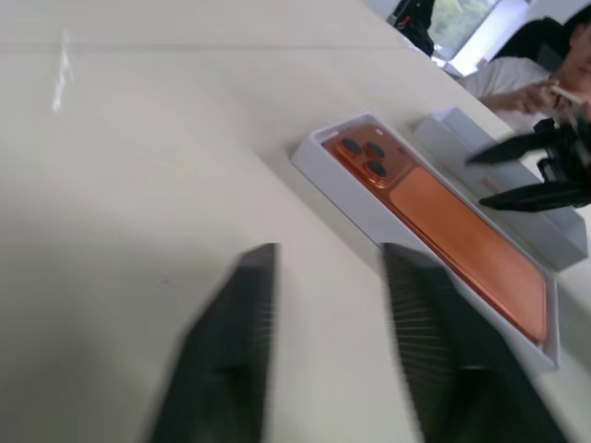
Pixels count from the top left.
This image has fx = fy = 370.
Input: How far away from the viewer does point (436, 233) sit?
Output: 209 mm
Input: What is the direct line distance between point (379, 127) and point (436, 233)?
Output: 95 mm
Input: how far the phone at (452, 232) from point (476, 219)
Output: 44 mm
